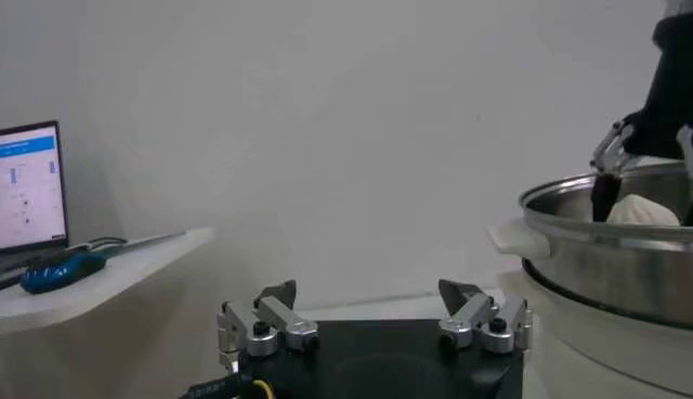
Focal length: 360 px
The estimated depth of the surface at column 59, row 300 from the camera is 35.8 centimeters.
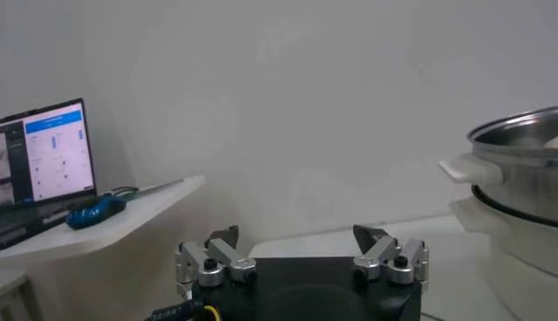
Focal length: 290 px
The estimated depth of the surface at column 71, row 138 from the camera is 70.9 centimeters.
